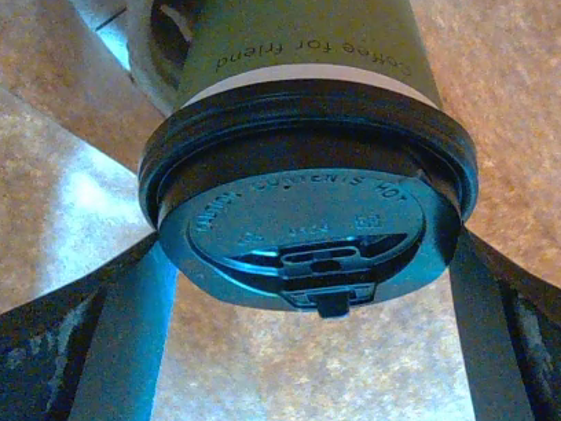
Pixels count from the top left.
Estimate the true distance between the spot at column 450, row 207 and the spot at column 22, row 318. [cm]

8.7 cm

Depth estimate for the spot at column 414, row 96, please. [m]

0.120 m

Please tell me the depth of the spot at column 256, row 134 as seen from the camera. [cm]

11.3 cm

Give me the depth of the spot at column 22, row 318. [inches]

3.8 in

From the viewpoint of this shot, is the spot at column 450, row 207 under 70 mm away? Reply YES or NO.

NO

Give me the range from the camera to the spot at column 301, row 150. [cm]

10.9 cm

